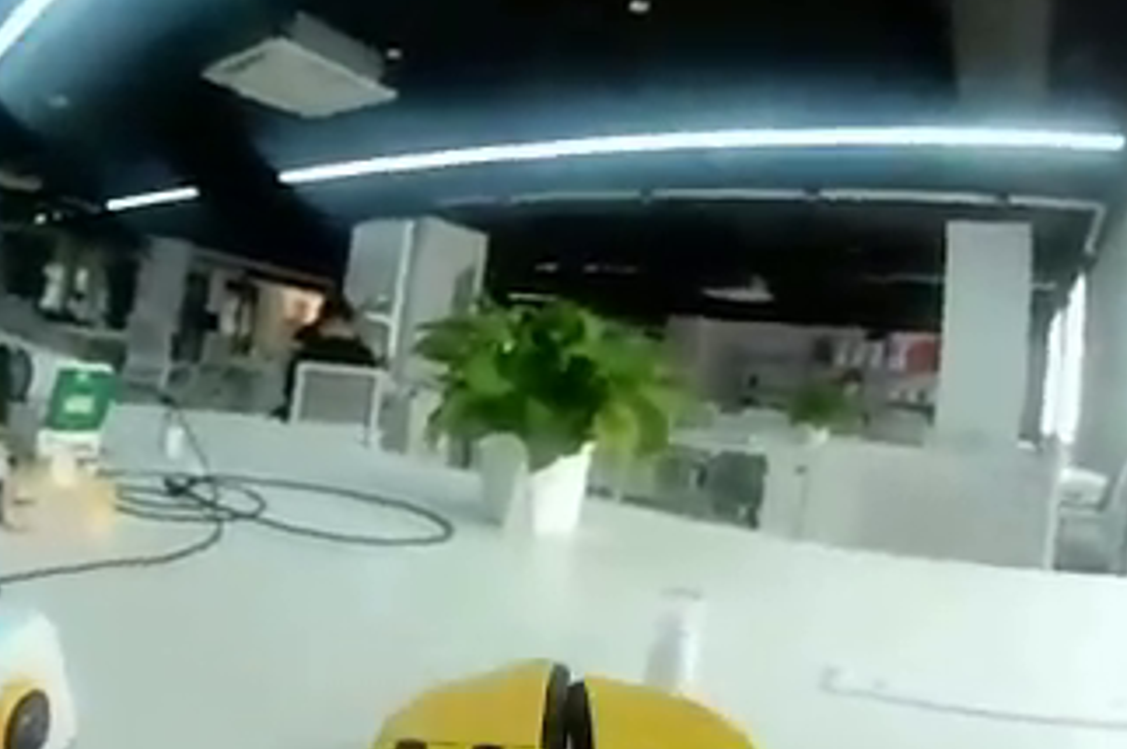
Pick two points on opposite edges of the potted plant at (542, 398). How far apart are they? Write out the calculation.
Actual span ≈ 26.4 cm
Edges: (472, 447), (640, 333)
Span in the image = √((640 − 472)² + (447 − 333)²) = 203 px
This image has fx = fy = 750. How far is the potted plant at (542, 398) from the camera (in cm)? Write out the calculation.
Distance from the camera = focal length × actual span ÷ span in the image = 750 × 26.4 ÷ 203 = 97.5 cm
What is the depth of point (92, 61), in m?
3.62
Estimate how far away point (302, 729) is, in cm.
33.4
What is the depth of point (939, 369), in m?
4.68
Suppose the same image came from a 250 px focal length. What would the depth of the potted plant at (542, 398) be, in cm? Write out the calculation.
Distance from the camera = focal length × actual span ÷ span in the image = 250 × 26.4 ÷ 203 = 32.5 cm
